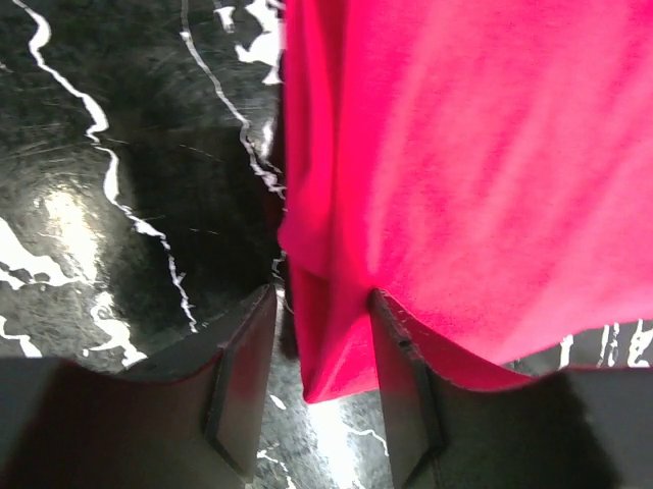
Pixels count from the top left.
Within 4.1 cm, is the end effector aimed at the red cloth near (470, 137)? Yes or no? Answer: no
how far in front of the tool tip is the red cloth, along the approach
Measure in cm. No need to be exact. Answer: around 4 cm
